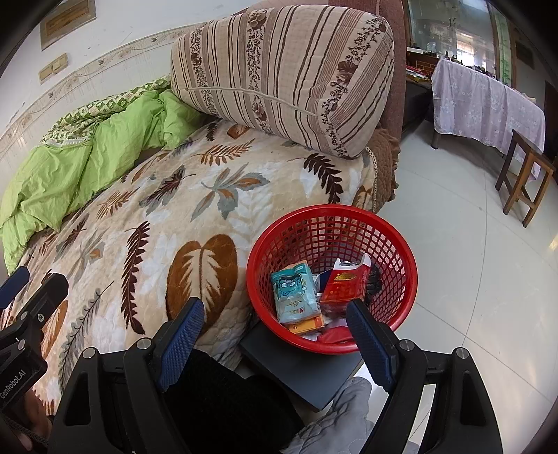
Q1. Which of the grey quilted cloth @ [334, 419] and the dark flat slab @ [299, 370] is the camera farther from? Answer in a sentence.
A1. The dark flat slab is deeper.

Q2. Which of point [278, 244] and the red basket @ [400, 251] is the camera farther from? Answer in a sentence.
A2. Point [278, 244] is deeper.

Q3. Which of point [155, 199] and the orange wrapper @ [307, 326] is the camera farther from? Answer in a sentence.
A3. Point [155, 199] is deeper.

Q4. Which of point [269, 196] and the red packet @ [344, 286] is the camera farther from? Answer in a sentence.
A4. Point [269, 196] is deeper.

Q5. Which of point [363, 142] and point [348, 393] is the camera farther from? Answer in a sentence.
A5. Point [363, 142] is deeper.

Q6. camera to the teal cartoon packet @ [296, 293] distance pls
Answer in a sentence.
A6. That's 0.267 m.

